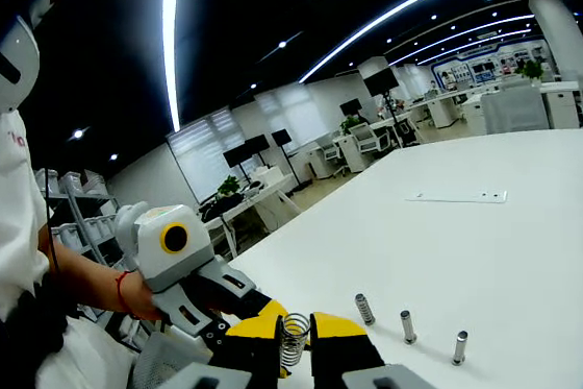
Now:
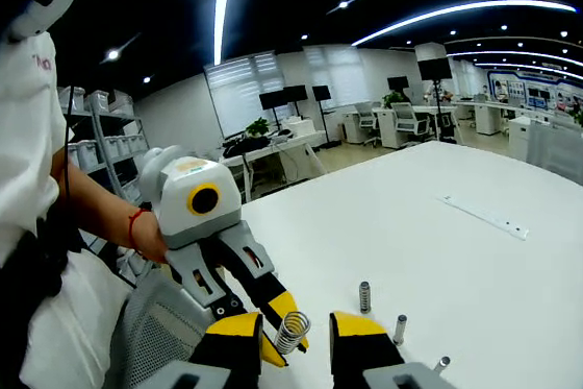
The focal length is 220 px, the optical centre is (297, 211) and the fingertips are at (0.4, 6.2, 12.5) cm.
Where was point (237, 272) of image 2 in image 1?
[222, 299]
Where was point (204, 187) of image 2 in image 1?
[172, 225]
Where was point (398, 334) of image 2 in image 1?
[407, 330]
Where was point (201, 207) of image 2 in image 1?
[174, 245]
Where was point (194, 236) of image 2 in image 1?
[174, 276]
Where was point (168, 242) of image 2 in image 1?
[151, 286]
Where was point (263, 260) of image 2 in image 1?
[244, 281]
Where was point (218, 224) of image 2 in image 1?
[194, 261]
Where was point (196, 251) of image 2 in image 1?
[179, 290]
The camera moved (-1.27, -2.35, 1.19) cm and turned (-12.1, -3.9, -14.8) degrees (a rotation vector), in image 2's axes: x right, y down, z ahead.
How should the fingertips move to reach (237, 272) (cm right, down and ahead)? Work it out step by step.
In image 1: (222, 299)
Lens distortion: too large to triangulate
Depth by eye: about 19.0 cm
Right of the camera: about -5.4 cm
Down from the camera: about 5.6 cm
Offset = (right, down, depth) - fingertips = (-5.4, 5.6, 19.0) - (0.4, 6.2, 12.5) = (-5.8, -0.6, 6.5) cm
If I closed now, would that point be between the fingertips? no
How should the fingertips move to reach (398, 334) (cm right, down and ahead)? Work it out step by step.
In image 1: (407, 330)
Lens distortion: too large to triangulate
Depth by eye: about 22.2 cm
Right of the camera: about 12.6 cm
Down from the camera: about 15.3 cm
Offset = (right, down, depth) - fingertips = (12.6, 15.3, 22.2) - (0.4, 6.2, 12.5) = (12.2, 9.1, 9.7) cm
If I closed now, would that point be between the fingertips? no
